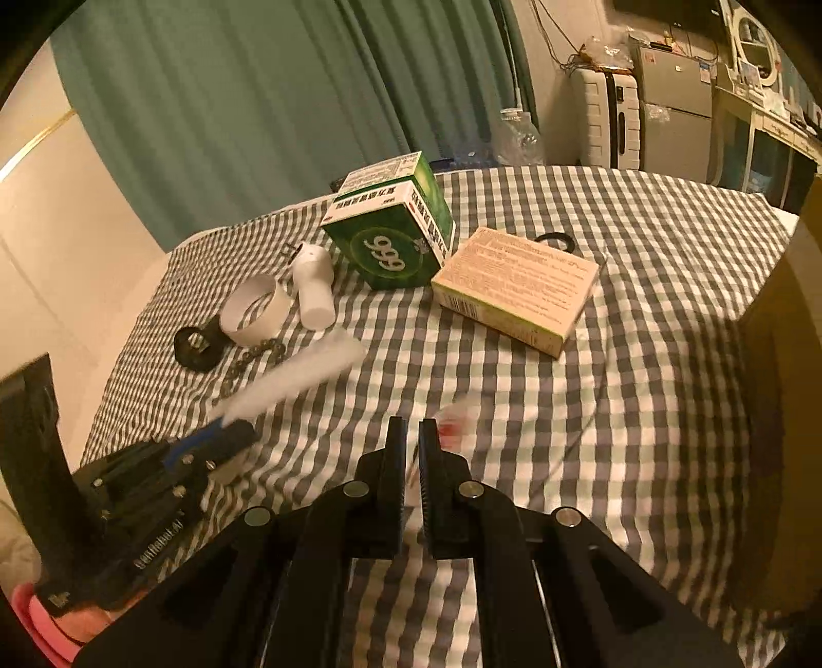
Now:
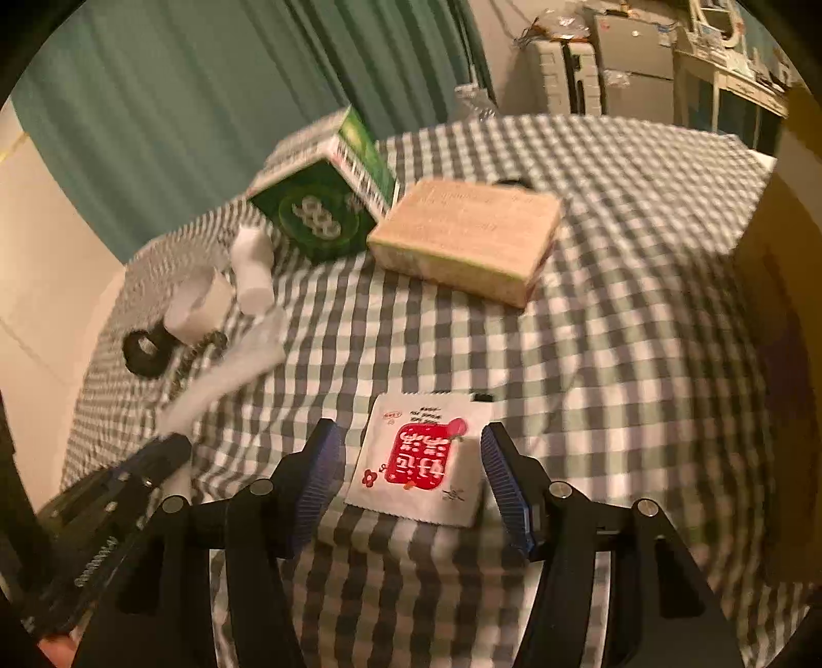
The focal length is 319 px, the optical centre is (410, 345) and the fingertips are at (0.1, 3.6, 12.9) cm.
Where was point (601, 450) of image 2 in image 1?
[605, 479]
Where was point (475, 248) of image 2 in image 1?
[524, 304]
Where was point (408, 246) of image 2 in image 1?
[467, 294]
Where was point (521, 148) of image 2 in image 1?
[566, 200]
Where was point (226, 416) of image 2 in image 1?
[283, 419]
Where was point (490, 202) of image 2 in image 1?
[539, 260]
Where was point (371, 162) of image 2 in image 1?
[437, 208]
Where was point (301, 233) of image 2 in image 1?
[366, 261]
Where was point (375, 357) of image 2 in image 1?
[430, 385]
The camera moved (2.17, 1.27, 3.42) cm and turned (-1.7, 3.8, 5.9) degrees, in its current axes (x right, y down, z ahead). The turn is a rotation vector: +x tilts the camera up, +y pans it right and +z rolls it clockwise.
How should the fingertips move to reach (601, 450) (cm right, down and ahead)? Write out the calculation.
Same point in image 1: (605, 479)
Lens distortion: too large to triangulate
Estimated depth: about 11.1 cm
Right of the camera: about 8.0 cm
Down from the camera: about 4.4 cm
From the fingertips = (right, down, depth) - fingertips = (8.0, 4.4, 11.1) - (0.1, 3.6, 12.9) = (7.9, 0.8, -1.8) cm
Between the fingers? no
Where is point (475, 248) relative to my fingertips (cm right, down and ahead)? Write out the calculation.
Same point in image 1: (524, 304)
Lens distortion: small
With the camera's turn undone = (524, 304) rotated by (1.7, -3.8, -5.9) degrees = (496, 285)
Parallax in y = 285 - 248 = 37 px
Pixels from centre = 285 - 345 = -60 px
Depth = (focal length * move down - pixels from centre * move ahead) / parallax = (319 * 1.27 - (-60) * 3.42) / 37 = (405.13 - (-205.2)) / 37 = 610.33 / 37 = 16.5 cm
Right of the camera: about 3.5 cm
Down from the camera: about -5.2 cm
From the fingertips = (right, down, depth) - fingertips = (3.5, -5.2, 16.5) - (0.1, 3.6, 12.9) = (3.4, -8.8, 3.6) cm
Between the fingers? no
